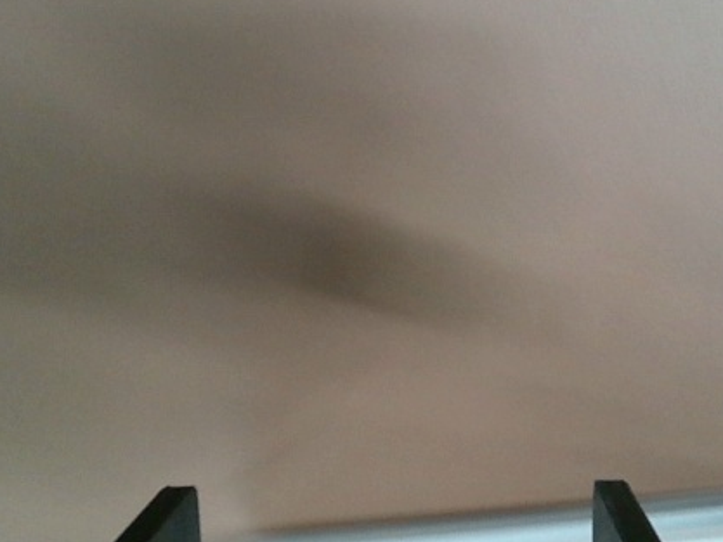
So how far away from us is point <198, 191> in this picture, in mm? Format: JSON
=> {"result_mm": 265}
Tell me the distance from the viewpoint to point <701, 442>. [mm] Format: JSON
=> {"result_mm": 288}
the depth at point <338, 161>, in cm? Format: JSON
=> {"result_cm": 25.1}
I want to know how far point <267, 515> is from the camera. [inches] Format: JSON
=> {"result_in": 13.2}
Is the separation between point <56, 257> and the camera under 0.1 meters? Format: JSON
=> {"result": false}
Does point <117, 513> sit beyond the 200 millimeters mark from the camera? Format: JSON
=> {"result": true}
